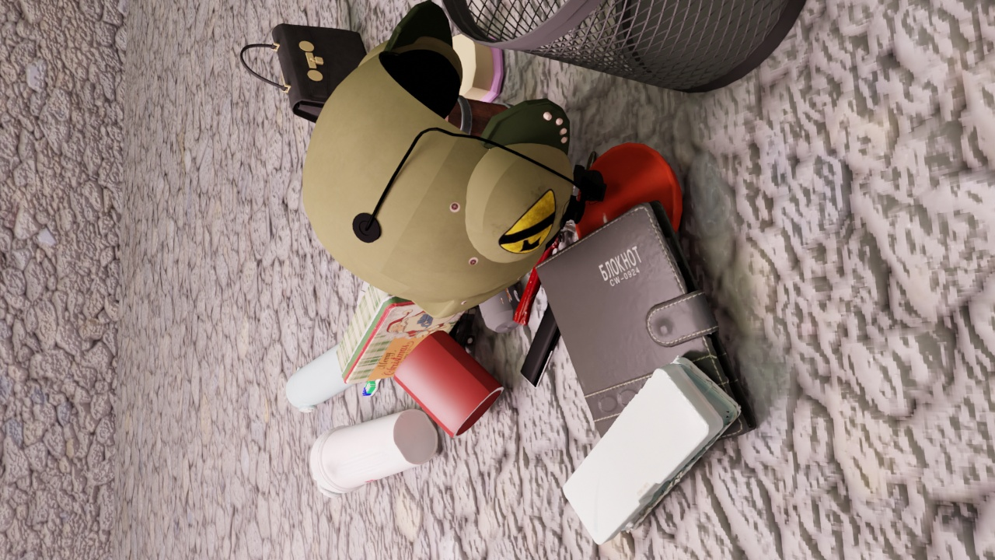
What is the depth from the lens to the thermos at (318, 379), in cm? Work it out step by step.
Opposite edges: (288, 400), (341, 367)
Real span across the view: about 9.8 cm
Apparent span = sqrt((341 - 288)^2 + (400 - 367)^2) = 62 px
Focal length: about 710 px
Distance from the camera = focal length * real span / apparent span = 710 * 9.8 / 62 = 112.2 cm
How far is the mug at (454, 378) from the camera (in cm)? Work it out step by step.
Opposite edges: (411, 351), (480, 417)
Real span across the view: about 11.2 cm
Apparent span = sqrt((480 - 411)^2 + (417 - 351)^2) = 95 px
Distance from the camera = focal length * real span / apparent span = 710 * 11.2 / 95 = 83.7 cm
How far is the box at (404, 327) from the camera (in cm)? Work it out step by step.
Opposite edges: (359, 299), (453, 327)
Real span across the view: about 11.6 cm
Apparent span = sqrt((453 - 359)^2 + (327 - 299)^2) = 98 px
Distance from the camera = focal length * real span / apparent span = 710 * 11.6 / 98 = 84.0 cm
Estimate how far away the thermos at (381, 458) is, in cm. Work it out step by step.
Opposite edges: (310, 472), (434, 425)
Real span across the view: about 18.1 cm
Apparent span = sqrt((434 - 310)^2 + (472 - 425)^2) = 133 px
Distance from the camera = focal length * real span / apparent span = 710 * 18.1 / 133 = 96.6 cm
